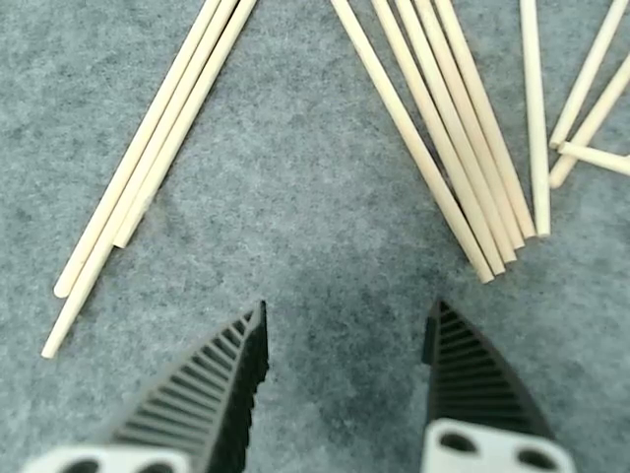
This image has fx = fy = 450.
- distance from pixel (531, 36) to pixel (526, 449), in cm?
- 15.2 centimetres
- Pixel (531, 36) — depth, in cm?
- 16.5 centimetres
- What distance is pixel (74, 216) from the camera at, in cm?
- 16.3 centimetres
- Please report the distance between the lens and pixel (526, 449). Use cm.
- 6.6 centimetres
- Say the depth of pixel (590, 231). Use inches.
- 5.9 inches
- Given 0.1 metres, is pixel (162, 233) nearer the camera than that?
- No
